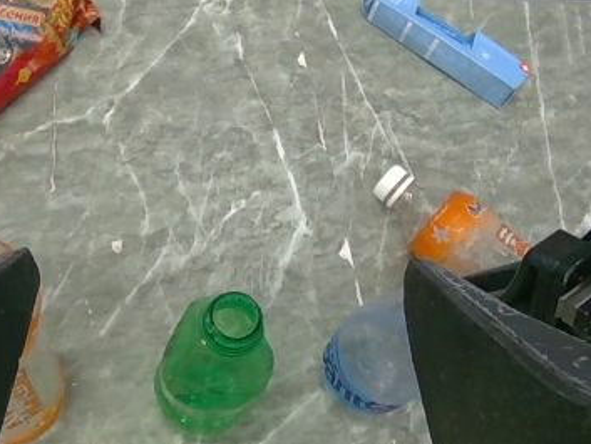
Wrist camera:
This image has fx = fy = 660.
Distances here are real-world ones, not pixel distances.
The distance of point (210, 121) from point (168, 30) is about 10.5 cm.
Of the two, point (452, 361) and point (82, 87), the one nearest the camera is point (452, 361).
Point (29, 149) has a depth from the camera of 49.5 cm.
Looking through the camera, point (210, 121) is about 55.0 cm away.
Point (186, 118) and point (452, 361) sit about 45.7 cm from each other.
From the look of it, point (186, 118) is 54.5 cm from the camera.
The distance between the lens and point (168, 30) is 58.5 cm.
